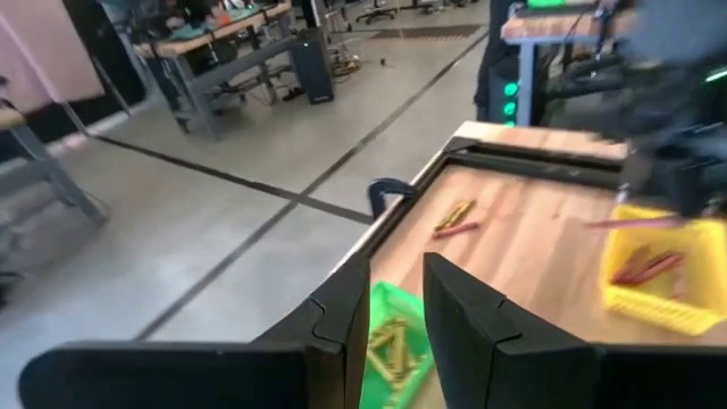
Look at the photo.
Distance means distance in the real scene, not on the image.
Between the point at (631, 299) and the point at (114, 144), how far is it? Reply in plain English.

Estimated: 15.5 feet.

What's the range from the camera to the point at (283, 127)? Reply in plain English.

Roughly 11.1 feet.

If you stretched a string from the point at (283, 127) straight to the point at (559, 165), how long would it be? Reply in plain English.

roughly 9.9 feet

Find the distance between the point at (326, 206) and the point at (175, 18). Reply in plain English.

It comes to 7.6 feet.

